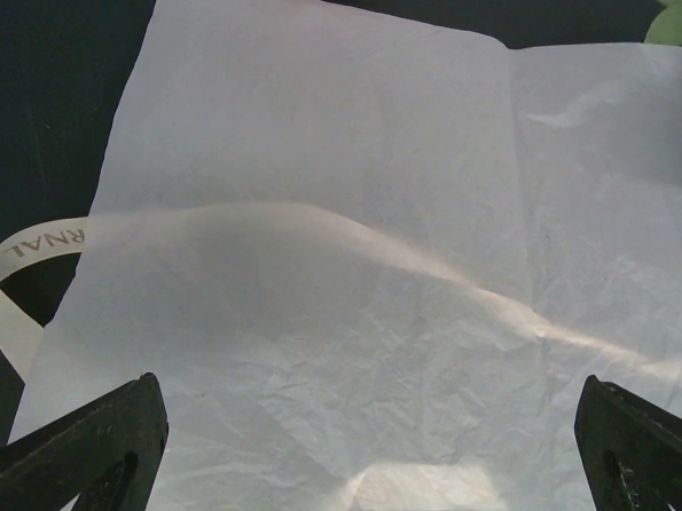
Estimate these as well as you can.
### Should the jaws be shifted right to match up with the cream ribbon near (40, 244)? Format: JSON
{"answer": false}

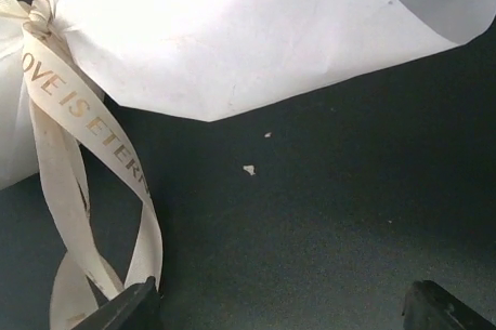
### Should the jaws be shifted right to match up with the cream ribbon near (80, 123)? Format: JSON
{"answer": false}

